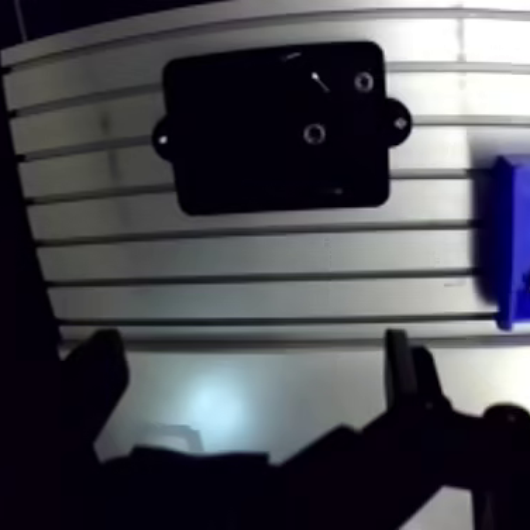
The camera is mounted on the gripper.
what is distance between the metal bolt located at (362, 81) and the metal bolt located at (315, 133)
6.4 cm.
